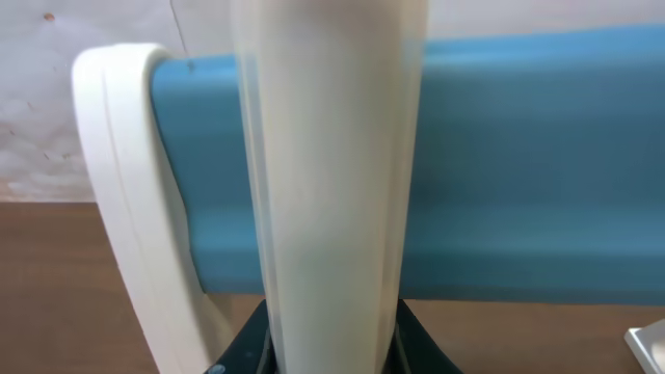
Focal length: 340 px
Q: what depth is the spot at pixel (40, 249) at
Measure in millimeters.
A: 448 millimeters.
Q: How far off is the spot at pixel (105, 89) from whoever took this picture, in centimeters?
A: 8.8 centimeters.
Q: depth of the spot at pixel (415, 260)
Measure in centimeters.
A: 9.2 centimeters.
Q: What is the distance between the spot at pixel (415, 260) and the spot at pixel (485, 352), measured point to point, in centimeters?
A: 25.8 centimeters.
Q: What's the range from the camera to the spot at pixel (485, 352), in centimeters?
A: 29.1 centimeters.
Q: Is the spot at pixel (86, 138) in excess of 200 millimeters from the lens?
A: No.
